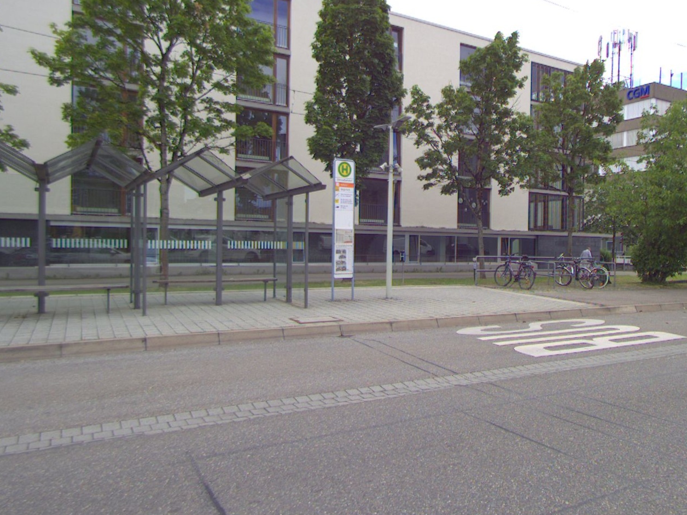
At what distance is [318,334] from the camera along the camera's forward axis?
8.79 meters

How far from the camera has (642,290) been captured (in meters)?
15.2

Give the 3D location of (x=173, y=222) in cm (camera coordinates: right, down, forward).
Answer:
(-706, -143, 2337)

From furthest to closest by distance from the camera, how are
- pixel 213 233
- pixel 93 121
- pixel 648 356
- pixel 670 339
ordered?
1. pixel 93 121
2. pixel 213 233
3. pixel 670 339
4. pixel 648 356

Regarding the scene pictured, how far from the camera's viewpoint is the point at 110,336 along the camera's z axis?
302 inches

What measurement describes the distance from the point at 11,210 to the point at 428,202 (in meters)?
19.4

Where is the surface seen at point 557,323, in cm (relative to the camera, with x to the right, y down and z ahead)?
(418, 124, 1017)

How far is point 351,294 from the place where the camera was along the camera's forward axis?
12.6m

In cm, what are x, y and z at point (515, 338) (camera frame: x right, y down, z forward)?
(288, 130, 879)

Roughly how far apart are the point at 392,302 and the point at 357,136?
1024 cm

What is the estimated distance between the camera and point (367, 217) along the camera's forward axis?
95.3 feet

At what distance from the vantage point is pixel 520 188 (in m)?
33.5

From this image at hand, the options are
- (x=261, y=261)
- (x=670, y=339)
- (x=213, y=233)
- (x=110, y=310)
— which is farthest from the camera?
(x=261, y=261)

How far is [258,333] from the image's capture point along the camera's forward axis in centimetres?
847

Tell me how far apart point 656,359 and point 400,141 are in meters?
23.5

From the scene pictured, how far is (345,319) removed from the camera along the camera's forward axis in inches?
364

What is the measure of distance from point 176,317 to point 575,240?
30.8 meters

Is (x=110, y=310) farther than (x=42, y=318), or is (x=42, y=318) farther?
(x=110, y=310)

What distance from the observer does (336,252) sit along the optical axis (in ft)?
40.2

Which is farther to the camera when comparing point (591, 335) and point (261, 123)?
point (261, 123)

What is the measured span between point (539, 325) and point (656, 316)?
3450 mm

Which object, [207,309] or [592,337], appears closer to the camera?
[592,337]

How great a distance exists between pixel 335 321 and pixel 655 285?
41.5 ft
